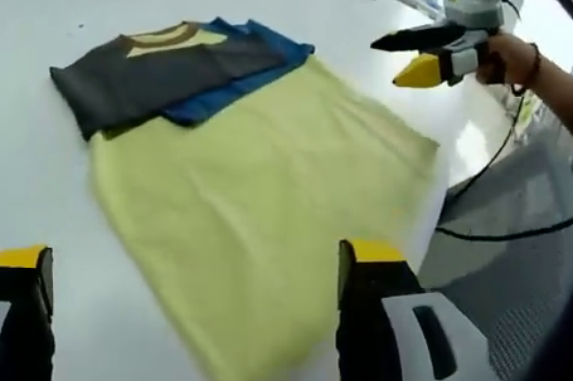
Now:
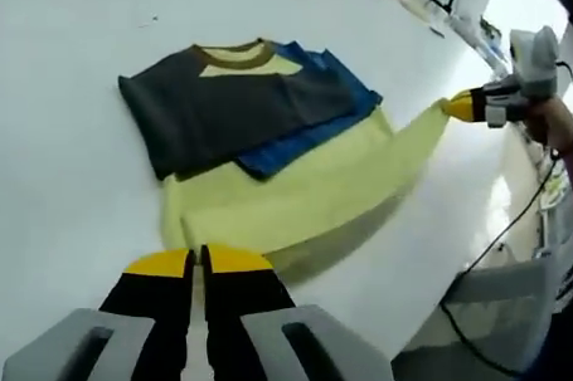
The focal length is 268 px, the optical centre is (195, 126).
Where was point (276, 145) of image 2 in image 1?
[202, 98]
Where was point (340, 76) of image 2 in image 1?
[266, 36]
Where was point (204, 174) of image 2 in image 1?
[132, 130]
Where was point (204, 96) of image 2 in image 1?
[129, 70]
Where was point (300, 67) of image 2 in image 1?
[225, 36]
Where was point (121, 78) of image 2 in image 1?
[52, 69]
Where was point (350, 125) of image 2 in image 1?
[283, 74]
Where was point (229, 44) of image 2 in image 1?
[154, 30]
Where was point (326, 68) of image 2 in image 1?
[250, 32]
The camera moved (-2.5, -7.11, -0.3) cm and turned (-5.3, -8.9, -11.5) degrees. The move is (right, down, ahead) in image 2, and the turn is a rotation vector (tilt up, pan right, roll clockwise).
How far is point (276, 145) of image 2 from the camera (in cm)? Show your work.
In image 1: (202, 98)
Lens distortion: small
Corrected for the turn = (202, 98) rotated by (5.3, 8.9, 11.5) degrees = (253, 78)
Parallax in y = 78 − 145 = -67 px
Pixels from centre = 78 − 126 = -48 px
Depth = (focal length × move down − pixels from centre × move ahead) / parallax = (268 × (-7.11) − (-48) × (-0.3)) / (-67) = (-1905.48 − 14.4) / (-67) = -1919.88 / (-67) = 28.7 cm
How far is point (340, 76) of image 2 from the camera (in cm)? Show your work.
In image 1: (266, 36)
Lens distortion: too large to triangulate
Estimated depth ≈ 37.9 cm
